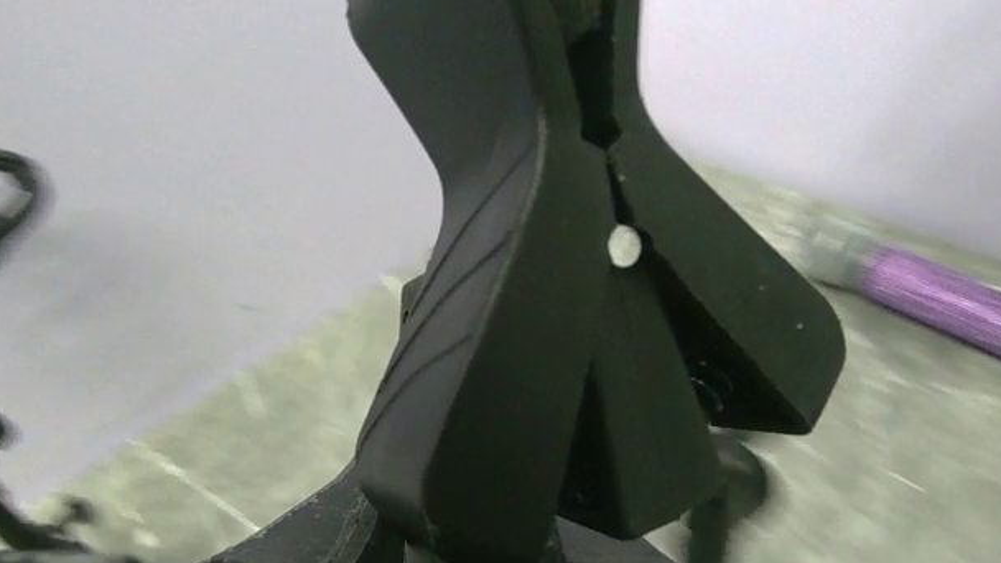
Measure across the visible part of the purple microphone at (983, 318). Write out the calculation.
True size ≈ 3.9 cm
Edges: (973, 344), (995, 291)
Size in the image = √((995 − 973)² + (344 − 291)²) = 57 px
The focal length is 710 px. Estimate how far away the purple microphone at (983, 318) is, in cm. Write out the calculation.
Depth = focal length × true size ÷ size in the image = 710 × 3.9 ÷ 57 = 48.6 cm
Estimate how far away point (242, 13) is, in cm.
45.7
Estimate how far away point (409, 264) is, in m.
0.645
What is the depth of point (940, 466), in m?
0.435
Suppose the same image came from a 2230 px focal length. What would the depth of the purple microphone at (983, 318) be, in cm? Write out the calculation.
Depth = focal length × true size ÷ size in the image = 2230 × 3.9 ÷ 57 = 152.6 cm
